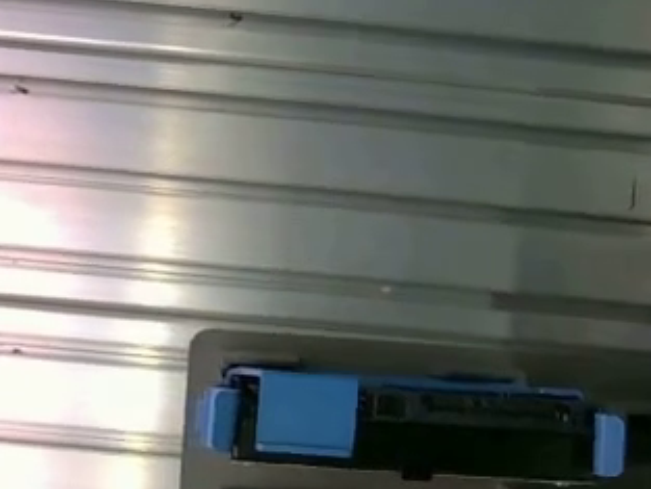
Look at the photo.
> which is nearer, the spot at column 435, row 184 or the disk located at column 406, row 425
The disk located at column 406, row 425, by the look of it.
> which is nearer, the spot at column 213, row 415 or the spot at column 90, row 171
The spot at column 213, row 415, by the look of it.
> what is distance of the spot at column 350, row 177 to the camera
Report lengths in millimeters.
That's 390 millimetres.
> Where along the depth axis is the spot at column 3, row 132, counting from the camera (millimeters)?
Close to 382 millimetres.
> What depth does the camera see the spot at column 498, row 248 at (millimeters)?
Maybe 390 millimetres.
> Camera distance of the spot at column 573, row 15 (millimeters)?
Roughly 409 millimetres from the viewpoint.
